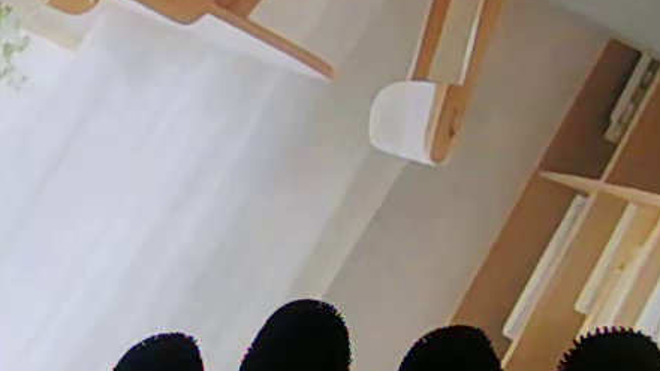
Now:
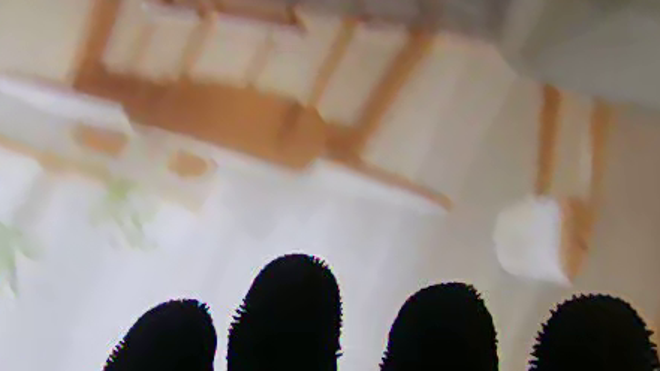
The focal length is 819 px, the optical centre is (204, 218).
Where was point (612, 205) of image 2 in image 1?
[489, 96]
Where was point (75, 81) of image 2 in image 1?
out of view
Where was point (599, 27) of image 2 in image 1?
out of view
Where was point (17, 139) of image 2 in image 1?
out of view
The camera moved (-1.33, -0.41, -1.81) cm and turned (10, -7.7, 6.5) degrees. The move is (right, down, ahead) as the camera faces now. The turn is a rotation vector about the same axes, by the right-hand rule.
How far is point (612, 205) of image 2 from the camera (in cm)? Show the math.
Match in image 1: (489, 96)
Lens distortion: small
With the camera's turn undone = (489, 96) rotated by (-10, 7.7, -6.5) degrees = (605, 198)
Disparity in x = 605 − 612 = -7 px, too small to triangulate
Estimated depth ≈ 46.8 cm
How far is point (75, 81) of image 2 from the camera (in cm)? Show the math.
Match in image 1: out of view, so can't triangulate
Estimated depth ≈ 68.8 cm
